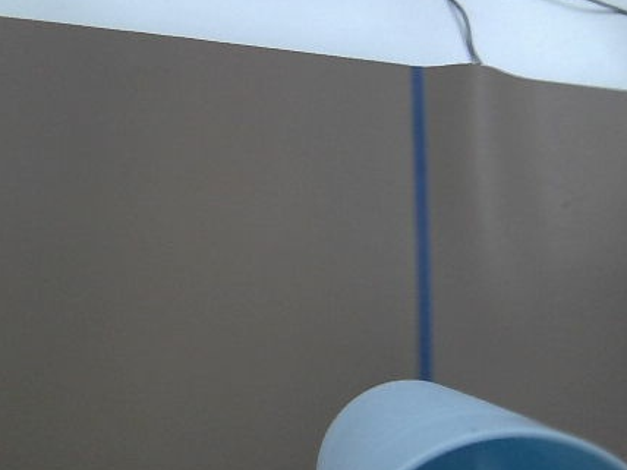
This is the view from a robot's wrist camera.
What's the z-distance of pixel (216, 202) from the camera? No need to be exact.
Roughly 49 centimetres.
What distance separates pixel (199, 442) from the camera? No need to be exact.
Its depth is about 43 centimetres.
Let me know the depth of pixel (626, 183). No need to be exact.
I'd estimate 57 centimetres.
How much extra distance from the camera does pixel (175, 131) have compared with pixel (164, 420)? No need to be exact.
It's 8 centimetres farther away.
